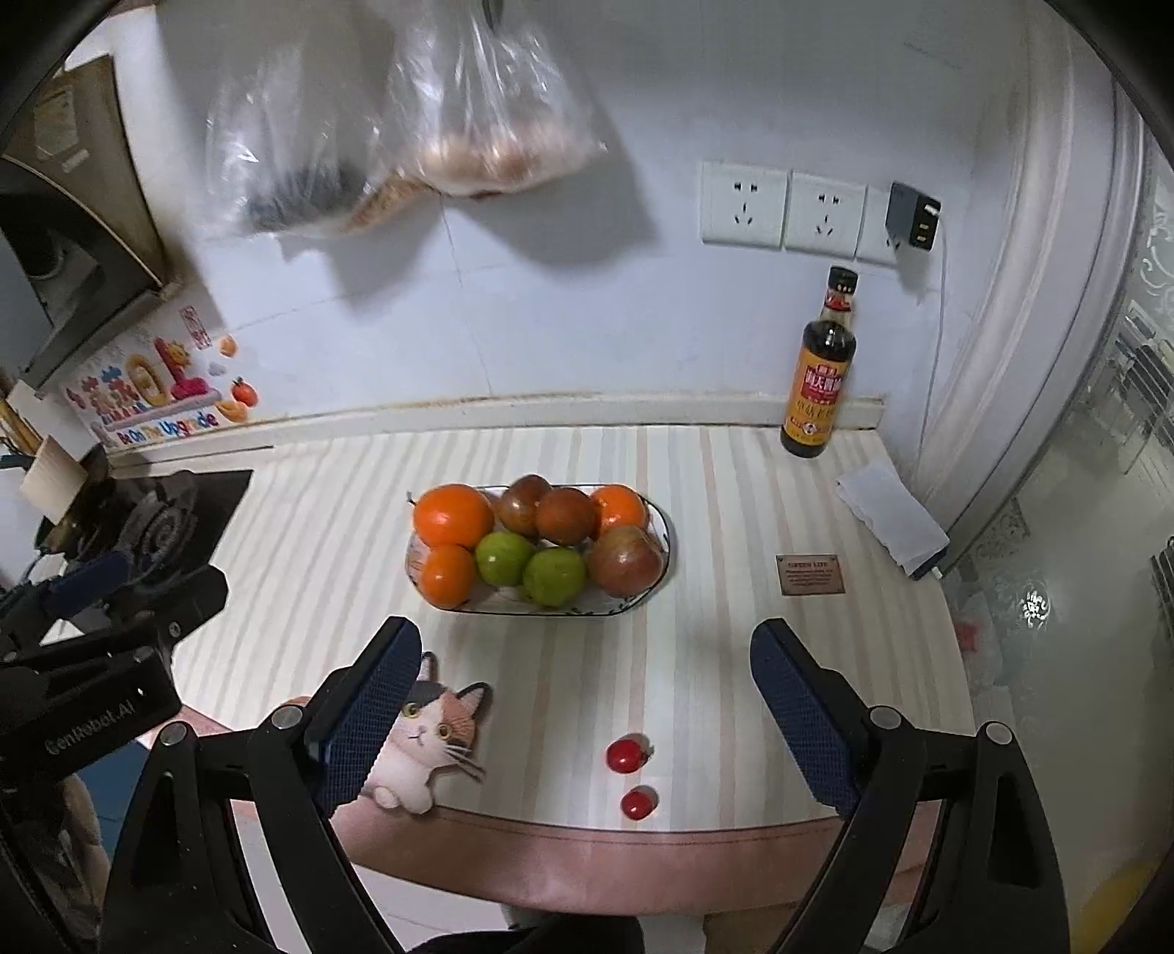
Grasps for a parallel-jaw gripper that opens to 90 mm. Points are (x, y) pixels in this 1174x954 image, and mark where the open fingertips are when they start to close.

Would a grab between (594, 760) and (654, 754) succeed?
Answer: Yes

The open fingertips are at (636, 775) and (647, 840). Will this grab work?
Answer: No

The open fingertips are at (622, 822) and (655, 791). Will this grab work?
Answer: Yes

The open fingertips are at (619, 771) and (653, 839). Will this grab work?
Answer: No

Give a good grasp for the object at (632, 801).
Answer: [[605, 806], [669, 801]]

